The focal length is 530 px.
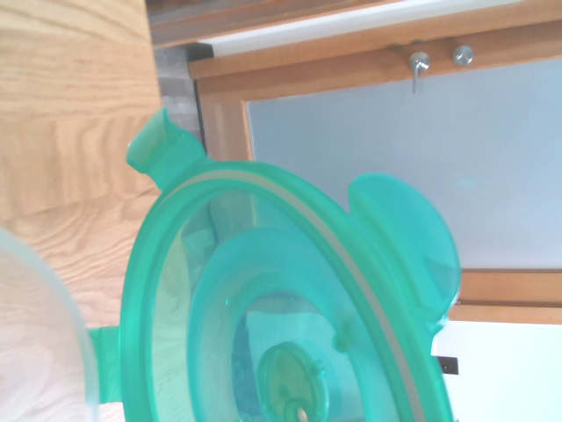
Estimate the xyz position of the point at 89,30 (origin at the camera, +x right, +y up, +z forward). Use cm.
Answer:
(-14.0, 12.8, 39.1)

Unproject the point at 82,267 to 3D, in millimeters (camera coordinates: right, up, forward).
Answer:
(-140, -43, 374)

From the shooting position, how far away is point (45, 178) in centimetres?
34.9

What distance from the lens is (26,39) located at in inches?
13.38

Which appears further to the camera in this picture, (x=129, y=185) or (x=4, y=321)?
(x=129, y=185)

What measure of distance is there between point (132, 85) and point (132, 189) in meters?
0.084

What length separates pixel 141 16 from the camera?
44.8 centimetres

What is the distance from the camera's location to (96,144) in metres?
0.393

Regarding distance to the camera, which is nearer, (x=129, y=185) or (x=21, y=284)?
(x=21, y=284)

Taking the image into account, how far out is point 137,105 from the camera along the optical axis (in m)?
0.440

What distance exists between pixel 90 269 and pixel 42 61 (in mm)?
145

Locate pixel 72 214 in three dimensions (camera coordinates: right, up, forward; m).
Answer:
(-0.144, -0.006, 0.369)

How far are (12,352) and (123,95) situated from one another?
209 millimetres

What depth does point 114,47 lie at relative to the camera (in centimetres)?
41.5

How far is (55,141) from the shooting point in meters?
0.358

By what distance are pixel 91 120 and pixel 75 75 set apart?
0.107ft

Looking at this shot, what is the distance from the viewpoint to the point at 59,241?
0.356m

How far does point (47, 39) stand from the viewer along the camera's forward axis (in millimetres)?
356
